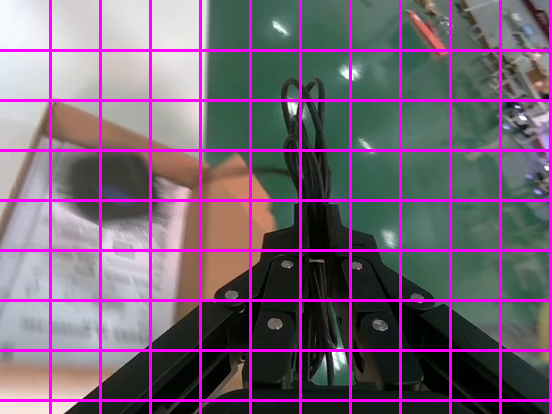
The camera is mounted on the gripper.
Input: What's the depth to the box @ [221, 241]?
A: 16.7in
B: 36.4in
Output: A
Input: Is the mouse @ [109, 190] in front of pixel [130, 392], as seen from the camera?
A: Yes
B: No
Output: B
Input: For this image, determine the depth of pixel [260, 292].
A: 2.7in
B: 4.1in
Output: B
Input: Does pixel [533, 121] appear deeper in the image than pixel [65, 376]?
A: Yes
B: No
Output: A
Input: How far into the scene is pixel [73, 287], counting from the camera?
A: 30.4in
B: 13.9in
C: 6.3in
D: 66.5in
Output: B
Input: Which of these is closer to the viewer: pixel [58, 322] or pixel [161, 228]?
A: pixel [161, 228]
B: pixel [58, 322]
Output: B
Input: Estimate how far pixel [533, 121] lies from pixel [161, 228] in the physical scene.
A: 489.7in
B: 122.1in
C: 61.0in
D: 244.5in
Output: D
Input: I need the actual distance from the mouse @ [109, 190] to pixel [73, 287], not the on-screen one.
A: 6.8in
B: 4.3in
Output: B
